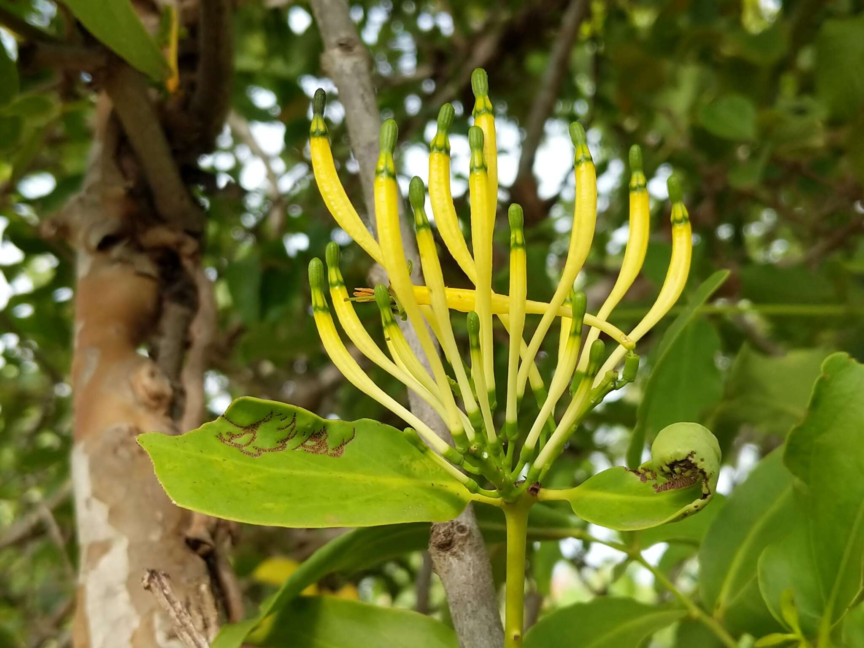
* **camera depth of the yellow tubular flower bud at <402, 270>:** 160 millimeters
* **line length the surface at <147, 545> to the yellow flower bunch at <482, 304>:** 93 millimeters
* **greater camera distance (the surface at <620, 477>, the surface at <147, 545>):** the surface at <147, 545>
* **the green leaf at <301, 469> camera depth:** 166 millimeters
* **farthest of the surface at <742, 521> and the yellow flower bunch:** the surface at <742, 521>
